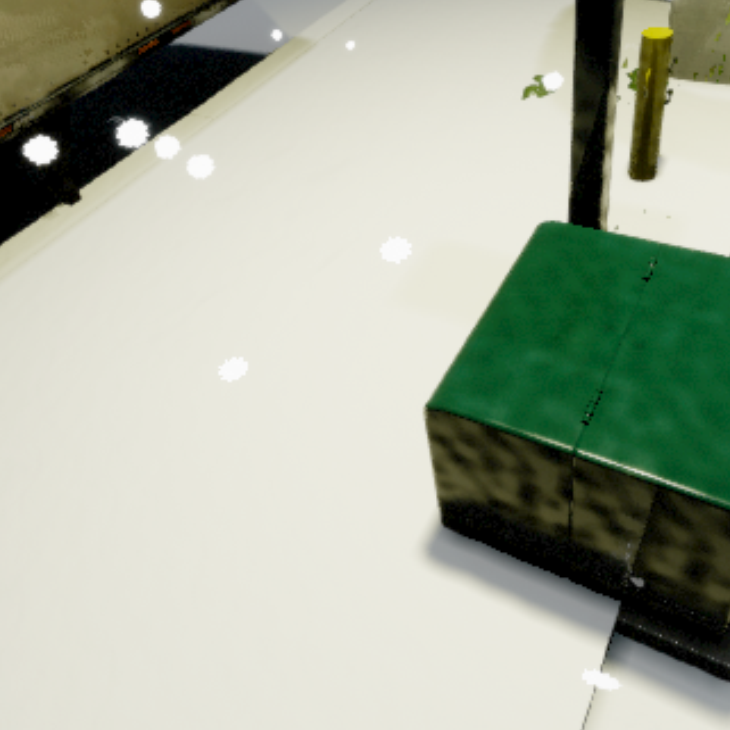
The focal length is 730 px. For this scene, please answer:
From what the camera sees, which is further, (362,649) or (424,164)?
(424,164)

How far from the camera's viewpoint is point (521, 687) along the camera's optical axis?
3.22 meters

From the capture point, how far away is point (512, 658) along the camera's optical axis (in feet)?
10.9

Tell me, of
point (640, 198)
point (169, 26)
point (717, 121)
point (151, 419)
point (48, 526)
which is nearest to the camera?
point (48, 526)

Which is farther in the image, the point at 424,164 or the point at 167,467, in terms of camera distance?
the point at 424,164

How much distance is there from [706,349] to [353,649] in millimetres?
2023

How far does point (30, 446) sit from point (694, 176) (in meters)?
5.01

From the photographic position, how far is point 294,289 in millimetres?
5189

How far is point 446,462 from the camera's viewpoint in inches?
130

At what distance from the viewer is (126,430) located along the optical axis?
455cm

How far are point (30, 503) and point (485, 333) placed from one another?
9.02 feet

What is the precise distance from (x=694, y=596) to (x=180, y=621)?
7.56 ft

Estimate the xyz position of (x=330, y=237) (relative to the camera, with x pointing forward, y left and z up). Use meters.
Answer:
(5.56, 0.25, 1.01)

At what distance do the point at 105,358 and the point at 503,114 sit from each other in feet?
13.2

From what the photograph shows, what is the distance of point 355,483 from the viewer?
13.3 ft

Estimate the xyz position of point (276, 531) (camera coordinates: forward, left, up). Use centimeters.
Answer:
(392, 44, -82)

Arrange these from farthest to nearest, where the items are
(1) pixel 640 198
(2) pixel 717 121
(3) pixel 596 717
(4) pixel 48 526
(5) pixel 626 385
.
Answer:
(2) pixel 717 121 → (1) pixel 640 198 → (4) pixel 48 526 → (3) pixel 596 717 → (5) pixel 626 385

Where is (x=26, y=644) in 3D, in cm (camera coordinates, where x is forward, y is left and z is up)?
(374, 158, -128)

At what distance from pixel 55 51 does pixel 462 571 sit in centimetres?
490

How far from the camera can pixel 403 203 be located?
5709 mm

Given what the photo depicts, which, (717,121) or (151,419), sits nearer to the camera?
(151,419)

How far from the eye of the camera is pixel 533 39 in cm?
744

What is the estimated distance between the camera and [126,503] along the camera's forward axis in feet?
13.7
